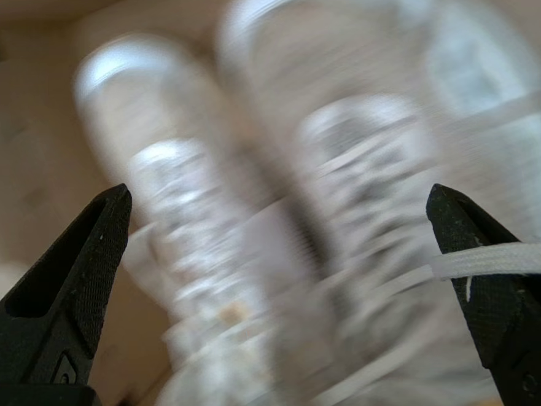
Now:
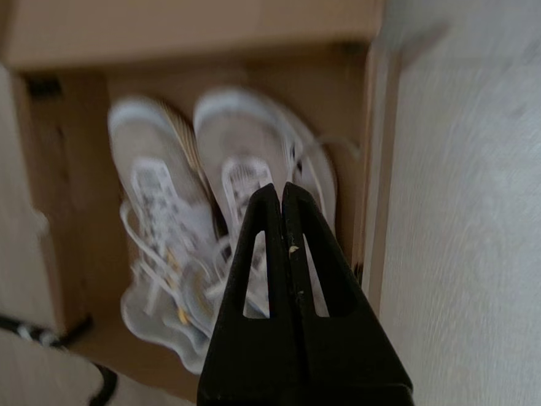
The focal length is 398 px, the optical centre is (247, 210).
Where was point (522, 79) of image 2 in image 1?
out of view
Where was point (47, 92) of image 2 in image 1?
out of view
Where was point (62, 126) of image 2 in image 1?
[16, 118]
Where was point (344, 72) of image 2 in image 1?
out of view
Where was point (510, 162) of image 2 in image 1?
out of view
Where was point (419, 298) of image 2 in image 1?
out of view
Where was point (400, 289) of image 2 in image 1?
out of view
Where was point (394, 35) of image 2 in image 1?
out of view
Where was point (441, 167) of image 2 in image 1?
out of view
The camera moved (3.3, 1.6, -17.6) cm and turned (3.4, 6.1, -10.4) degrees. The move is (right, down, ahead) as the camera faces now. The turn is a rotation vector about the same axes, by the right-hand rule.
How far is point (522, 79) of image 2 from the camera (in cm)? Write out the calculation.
In image 1: out of view, so can't triangulate
Depth by eye ≈ 29.6 cm
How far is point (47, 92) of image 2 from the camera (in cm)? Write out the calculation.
In image 1: out of view, so can't triangulate
Depth by eye ≈ 39.4 cm
